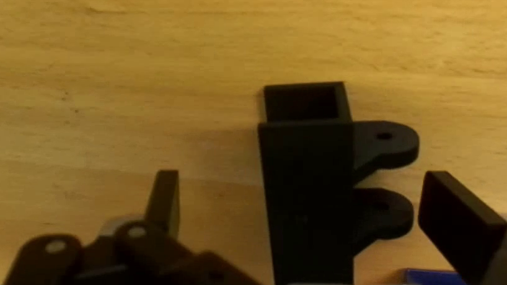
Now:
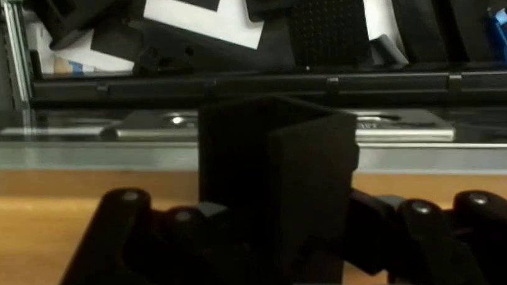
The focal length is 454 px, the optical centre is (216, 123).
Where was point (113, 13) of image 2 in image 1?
out of view
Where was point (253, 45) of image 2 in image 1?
out of view
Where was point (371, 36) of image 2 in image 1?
out of view
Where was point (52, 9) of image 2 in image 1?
out of view
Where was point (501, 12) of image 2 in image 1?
out of view
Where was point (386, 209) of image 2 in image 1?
on the gripper
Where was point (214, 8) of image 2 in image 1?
out of view
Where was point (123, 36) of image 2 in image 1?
out of view
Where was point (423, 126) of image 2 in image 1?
out of view
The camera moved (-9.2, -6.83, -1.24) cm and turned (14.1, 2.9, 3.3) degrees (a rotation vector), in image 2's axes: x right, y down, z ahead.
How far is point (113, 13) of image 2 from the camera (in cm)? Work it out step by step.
Same point in image 1: out of view, so can't triangulate
Estimated depth ≈ 38.7 cm
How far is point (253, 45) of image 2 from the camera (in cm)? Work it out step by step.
Same point in image 1: out of view, so can't triangulate
Estimated depth ≈ 39.8 cm
